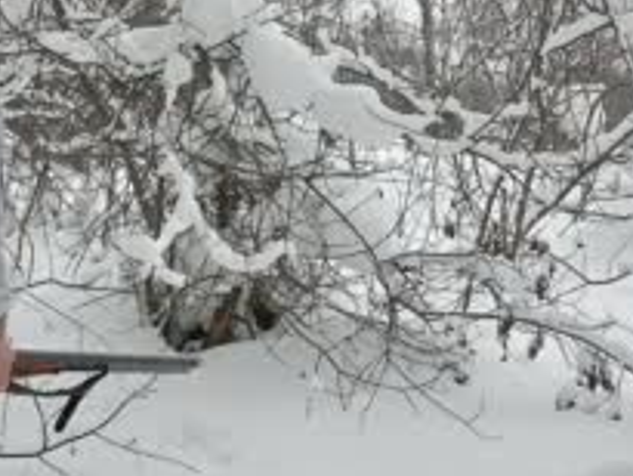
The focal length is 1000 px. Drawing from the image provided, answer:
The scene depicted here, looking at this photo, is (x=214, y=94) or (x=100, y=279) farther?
(x=100, y=279)

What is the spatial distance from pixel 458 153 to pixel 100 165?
1.42m

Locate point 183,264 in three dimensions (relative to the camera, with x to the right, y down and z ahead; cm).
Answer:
(-55, 11, 410)

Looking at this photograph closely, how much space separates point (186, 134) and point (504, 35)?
150 centimetres

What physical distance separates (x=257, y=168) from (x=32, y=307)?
4.22 ft

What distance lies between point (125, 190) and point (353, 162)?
97cm

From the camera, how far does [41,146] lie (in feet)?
13.1

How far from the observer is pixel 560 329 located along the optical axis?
350 cm

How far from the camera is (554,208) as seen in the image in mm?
3936

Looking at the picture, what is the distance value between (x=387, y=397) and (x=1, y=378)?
2543mm

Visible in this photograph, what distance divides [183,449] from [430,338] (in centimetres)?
123

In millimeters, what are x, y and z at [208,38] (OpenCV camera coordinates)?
(-379, -697, 3458)

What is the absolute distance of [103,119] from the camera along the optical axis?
12.7 ft

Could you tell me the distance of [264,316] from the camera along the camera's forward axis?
437 cm

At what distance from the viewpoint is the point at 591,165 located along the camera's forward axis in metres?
3.68

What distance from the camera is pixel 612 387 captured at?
12.7 ft

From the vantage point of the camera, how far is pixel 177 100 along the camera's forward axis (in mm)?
3861

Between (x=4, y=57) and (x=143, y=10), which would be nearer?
(x=4, y=57)

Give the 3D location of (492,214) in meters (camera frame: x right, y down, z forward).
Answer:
(0.71, -0.10, 4.36)

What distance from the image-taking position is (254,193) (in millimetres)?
4004
